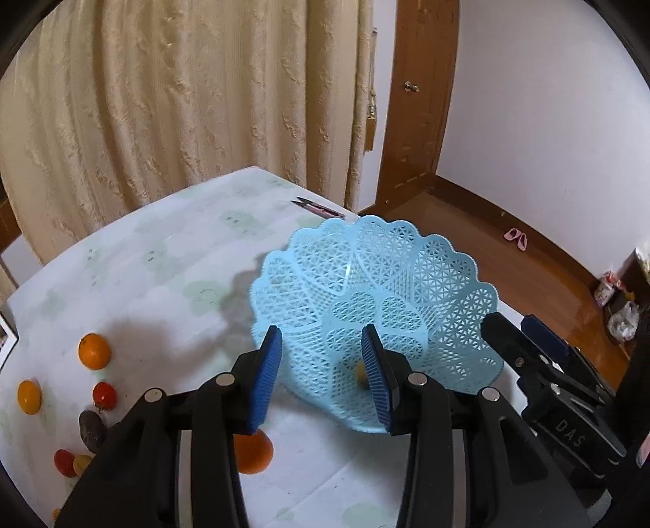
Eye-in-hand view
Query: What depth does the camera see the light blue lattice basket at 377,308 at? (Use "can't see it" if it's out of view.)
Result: 24.0 centimeters
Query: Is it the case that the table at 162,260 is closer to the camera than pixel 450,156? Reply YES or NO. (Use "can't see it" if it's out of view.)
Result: YES
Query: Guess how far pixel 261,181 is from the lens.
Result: 45.1 centimeters
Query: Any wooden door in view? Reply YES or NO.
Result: YES
